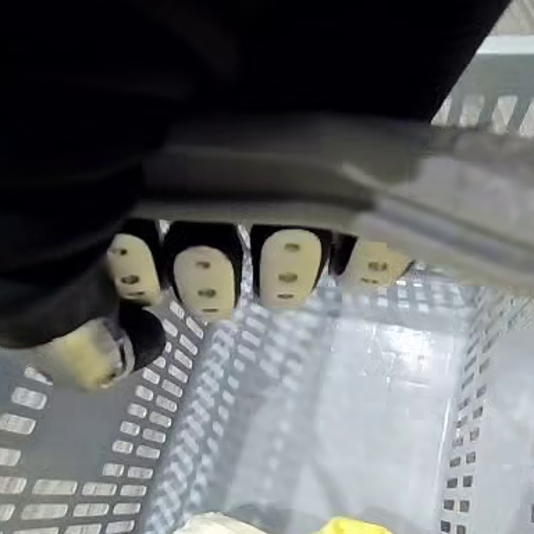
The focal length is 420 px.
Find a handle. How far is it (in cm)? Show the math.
Location: (440, 196)
Endpoints: (405, 253), (421, 123)
Span in the image = √((421 − 405)² + (253 − 123)²) = 131 px
Physical span ≈ 1.9 cm
Distance = focal length × physical span / span in the image = 420 × 1.9 / 131 = 6.1 cm
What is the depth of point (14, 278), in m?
0.064
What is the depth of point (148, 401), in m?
0.325
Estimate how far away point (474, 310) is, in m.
0.316
